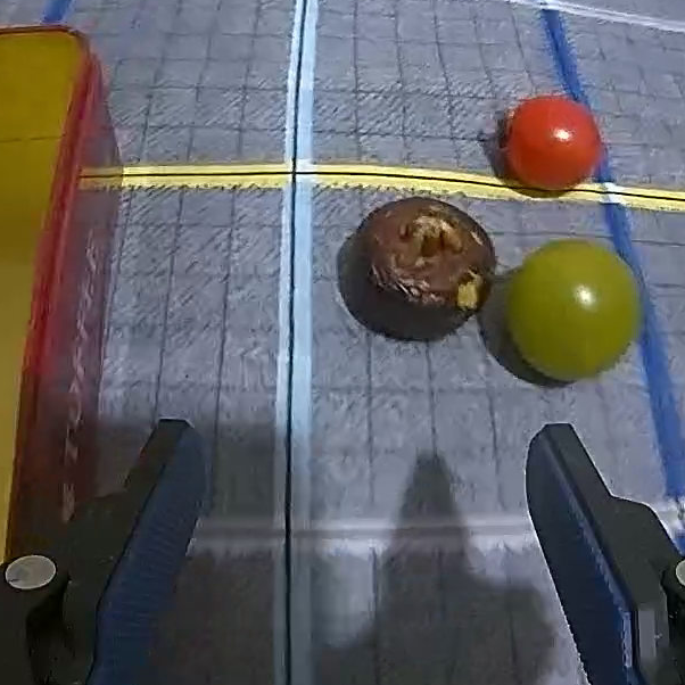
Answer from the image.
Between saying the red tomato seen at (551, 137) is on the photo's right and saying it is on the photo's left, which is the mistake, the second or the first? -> The second.
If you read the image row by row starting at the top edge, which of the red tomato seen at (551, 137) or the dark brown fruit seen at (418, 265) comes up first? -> The red tomato.
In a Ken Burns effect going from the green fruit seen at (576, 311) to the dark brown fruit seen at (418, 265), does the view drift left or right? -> Left.
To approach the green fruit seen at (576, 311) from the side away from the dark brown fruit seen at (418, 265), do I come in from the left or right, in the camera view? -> Right.
